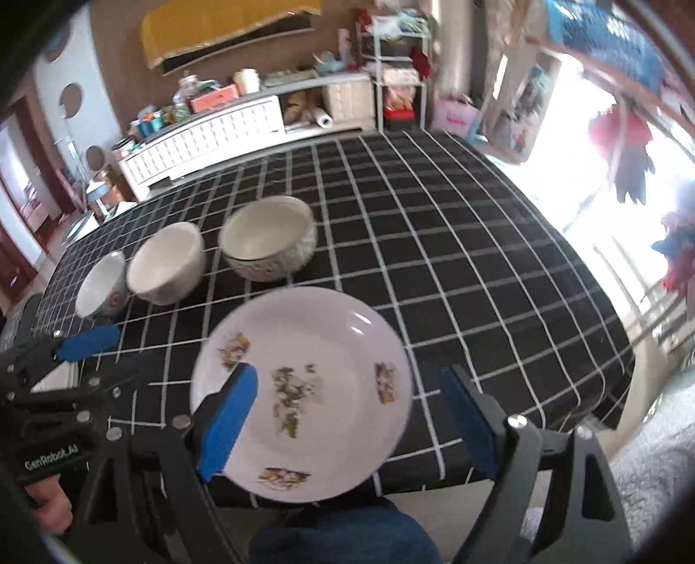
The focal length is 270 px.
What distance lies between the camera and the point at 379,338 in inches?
8.26

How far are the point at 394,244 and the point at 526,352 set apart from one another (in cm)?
19.2

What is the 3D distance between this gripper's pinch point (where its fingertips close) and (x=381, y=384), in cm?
8.3

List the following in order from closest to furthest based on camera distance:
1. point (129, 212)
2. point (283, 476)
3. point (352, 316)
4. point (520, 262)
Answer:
point (283, 476)
point (352, 316)
point (520, 262)
point (129, 212)

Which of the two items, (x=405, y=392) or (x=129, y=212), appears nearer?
(x=405, y=392)

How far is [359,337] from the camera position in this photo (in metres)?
0.22

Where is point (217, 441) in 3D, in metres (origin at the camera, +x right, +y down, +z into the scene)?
(-0.043, 0.048, 0.070)

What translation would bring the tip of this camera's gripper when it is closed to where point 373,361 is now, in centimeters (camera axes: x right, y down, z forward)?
(2.0, 1.8, 8.2)

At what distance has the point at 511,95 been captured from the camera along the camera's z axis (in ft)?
3.95

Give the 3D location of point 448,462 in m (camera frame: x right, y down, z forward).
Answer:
(0.079, 0.132, 0.167)

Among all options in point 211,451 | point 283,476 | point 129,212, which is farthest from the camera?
point 129,212

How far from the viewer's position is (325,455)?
0.578 ft

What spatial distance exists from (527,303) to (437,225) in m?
0.15

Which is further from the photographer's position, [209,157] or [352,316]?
[209,157]

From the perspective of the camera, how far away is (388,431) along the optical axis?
6.62 inches

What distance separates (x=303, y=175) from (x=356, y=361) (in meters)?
0.34

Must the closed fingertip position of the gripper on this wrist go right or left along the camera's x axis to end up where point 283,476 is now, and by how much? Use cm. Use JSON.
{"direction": "left", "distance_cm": 5.0}

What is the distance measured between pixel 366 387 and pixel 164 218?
1.572ft

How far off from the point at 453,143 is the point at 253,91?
1365 mm

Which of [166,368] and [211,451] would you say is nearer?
[211,451]

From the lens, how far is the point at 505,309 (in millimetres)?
243

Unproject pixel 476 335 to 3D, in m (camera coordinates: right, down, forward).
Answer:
(0.123, 0.039, 0.231)

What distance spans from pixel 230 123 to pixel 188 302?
153.0cm

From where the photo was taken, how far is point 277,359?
0.23 m

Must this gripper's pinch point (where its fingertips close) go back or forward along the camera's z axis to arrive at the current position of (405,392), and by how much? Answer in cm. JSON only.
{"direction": "forward", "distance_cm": 4.9}

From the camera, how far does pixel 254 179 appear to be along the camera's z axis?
0.44 metres

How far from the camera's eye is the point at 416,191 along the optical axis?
1.211ft
